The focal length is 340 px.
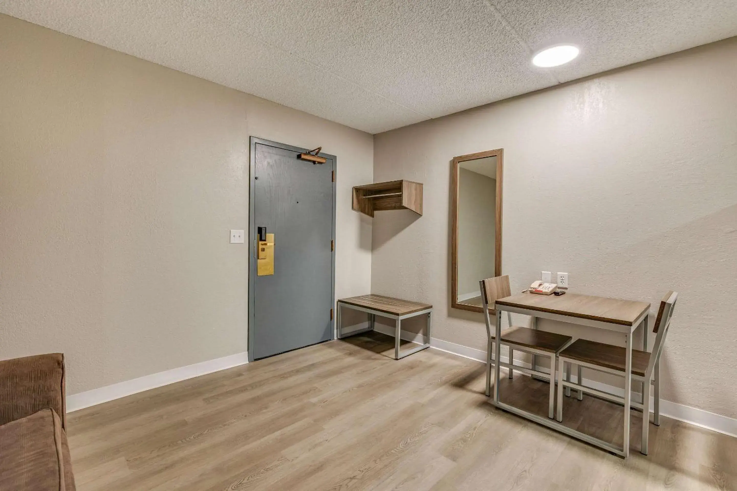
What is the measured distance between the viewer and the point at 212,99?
9.28 feet

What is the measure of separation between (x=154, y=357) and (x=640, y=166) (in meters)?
3.77

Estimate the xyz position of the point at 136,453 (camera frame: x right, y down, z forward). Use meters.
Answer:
(-1.24, 1.11, 1.83)

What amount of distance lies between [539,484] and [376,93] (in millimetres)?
2916

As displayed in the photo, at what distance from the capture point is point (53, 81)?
7.04 ft

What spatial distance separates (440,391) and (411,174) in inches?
88.1

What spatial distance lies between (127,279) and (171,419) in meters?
1.02

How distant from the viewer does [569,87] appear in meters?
2.67

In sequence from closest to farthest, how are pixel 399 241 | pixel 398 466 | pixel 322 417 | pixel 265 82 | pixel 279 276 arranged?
pixel 398 466 < pixel 322 417 < pixel 265 82 < pixel 279 276 < pixel 399 241

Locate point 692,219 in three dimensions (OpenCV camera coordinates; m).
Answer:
(2.07, -0.17, 2.19)

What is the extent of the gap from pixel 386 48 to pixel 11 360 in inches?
98.4

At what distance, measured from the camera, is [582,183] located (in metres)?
2.62

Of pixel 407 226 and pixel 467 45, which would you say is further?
pixel 407 226

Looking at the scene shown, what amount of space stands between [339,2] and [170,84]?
1.56 meters

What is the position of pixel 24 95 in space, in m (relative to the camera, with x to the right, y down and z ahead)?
(-2.07, -0.91, 2.05)

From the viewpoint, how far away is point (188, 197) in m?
2.71

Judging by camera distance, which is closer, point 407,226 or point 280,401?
point 280,401

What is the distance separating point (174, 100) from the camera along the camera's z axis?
2633 mm

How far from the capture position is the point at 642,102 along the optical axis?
7.76ft

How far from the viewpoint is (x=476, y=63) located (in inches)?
95.3

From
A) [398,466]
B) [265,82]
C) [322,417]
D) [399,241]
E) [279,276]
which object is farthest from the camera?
[399,241]

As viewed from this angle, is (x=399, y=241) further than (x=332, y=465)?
Yes

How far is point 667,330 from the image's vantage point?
2.25m
